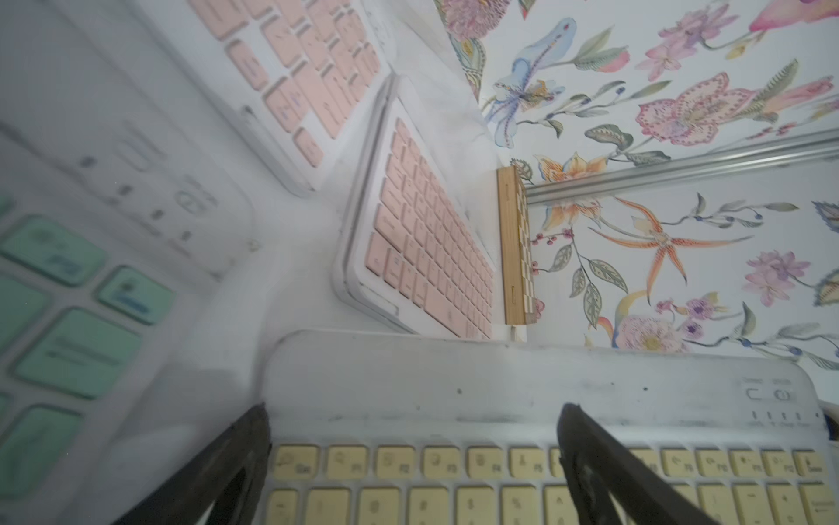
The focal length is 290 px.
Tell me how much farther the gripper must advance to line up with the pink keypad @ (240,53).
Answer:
Approx. 5.9 cm
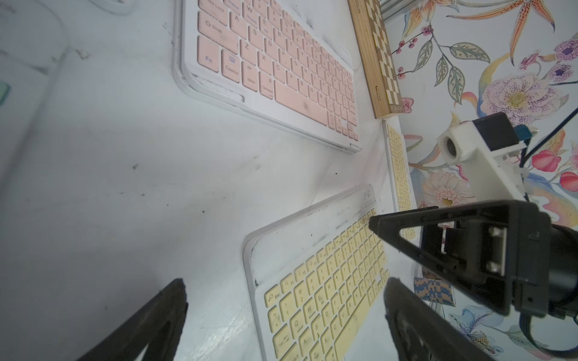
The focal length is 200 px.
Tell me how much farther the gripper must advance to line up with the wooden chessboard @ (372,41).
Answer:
Approx. 37.6 cm
